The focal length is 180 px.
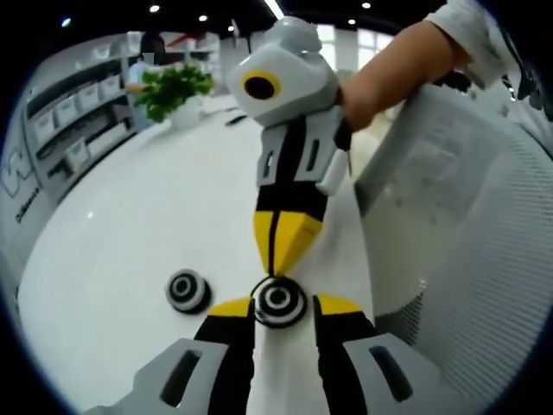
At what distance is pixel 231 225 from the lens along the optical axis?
0.220m

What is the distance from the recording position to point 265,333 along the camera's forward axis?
12.7cm

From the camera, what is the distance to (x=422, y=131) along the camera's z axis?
0.532 ft

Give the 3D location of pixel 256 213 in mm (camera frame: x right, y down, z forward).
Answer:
(-20, 0, 147)

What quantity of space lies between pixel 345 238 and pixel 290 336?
0.119 meters

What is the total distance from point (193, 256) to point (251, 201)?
106mm

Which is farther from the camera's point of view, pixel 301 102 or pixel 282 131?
pixel 282 131

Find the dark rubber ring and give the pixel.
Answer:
(300, 313)

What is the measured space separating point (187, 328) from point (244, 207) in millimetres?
166

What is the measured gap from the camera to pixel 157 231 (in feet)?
0.718

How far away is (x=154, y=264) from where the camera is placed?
0.582 feet

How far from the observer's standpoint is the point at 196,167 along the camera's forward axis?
0.344 m

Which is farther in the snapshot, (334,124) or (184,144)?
(184,144)

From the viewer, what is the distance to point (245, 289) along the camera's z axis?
15.9 centimetres

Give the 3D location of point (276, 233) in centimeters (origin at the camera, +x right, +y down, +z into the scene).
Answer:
(-0.4, 1.4, 12.7)

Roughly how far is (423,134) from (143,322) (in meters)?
0.385

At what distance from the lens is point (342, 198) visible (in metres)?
0.243

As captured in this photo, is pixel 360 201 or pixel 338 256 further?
pixel 360 201
